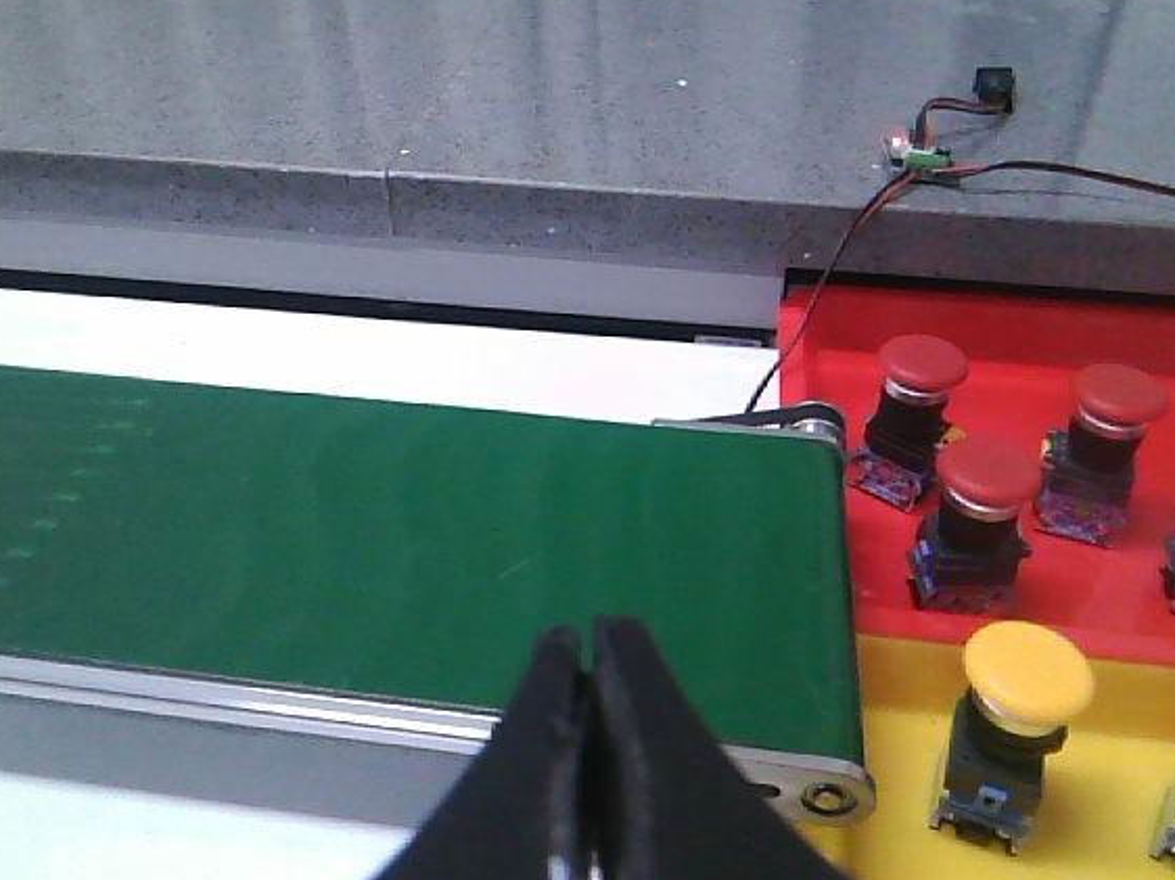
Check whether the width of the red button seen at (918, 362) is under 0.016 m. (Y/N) N.
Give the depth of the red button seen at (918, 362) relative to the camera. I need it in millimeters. 445 mm.
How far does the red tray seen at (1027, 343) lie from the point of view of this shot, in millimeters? 567 mm.
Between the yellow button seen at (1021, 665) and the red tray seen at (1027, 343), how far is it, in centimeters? 29.8 cm.
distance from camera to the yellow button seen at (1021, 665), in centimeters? 31.6 cm.
